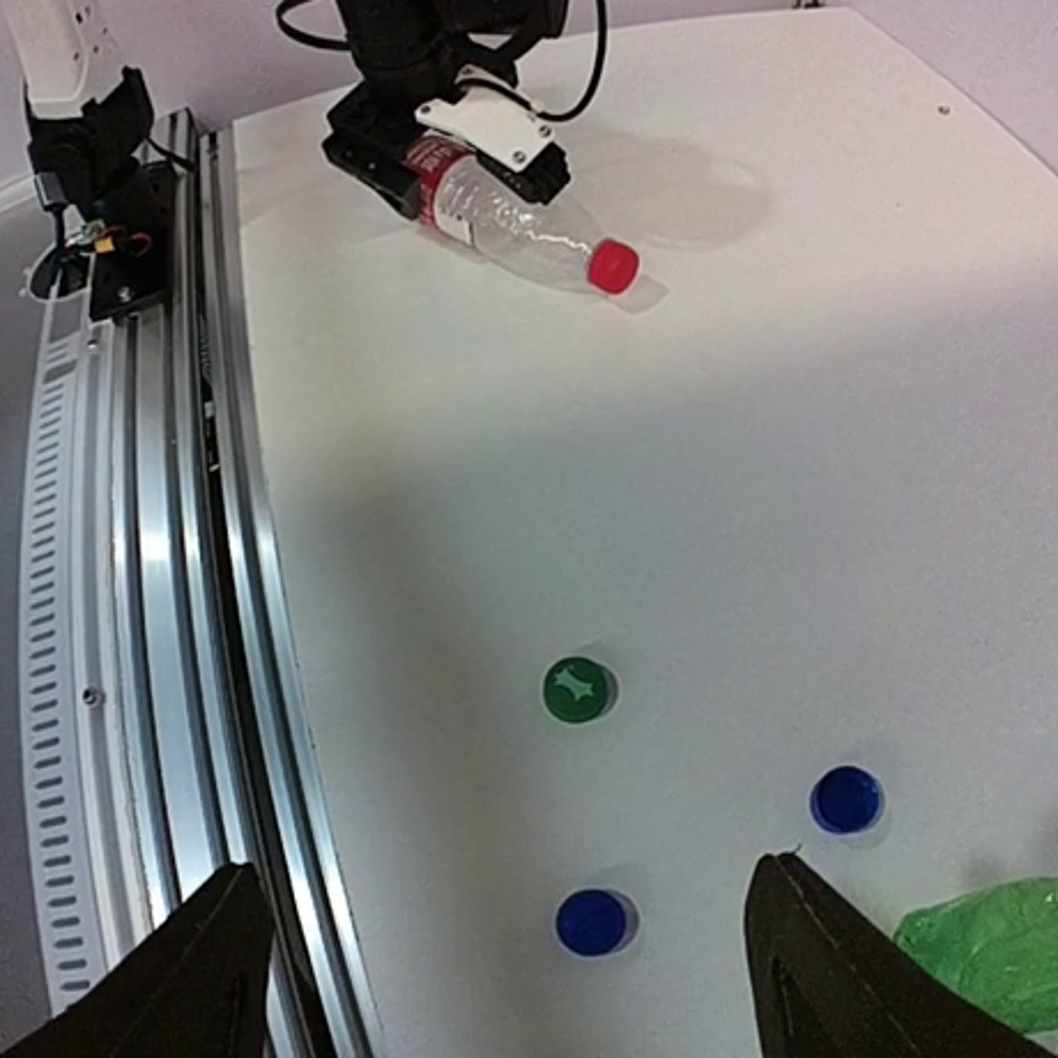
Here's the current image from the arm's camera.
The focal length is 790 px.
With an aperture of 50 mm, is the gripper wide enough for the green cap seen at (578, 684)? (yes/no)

Yes

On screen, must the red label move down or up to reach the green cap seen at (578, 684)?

down

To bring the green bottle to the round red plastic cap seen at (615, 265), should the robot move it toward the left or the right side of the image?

left

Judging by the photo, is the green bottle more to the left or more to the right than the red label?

right

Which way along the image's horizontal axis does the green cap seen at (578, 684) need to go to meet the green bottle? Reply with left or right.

right

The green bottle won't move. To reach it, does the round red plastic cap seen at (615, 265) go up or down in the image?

down

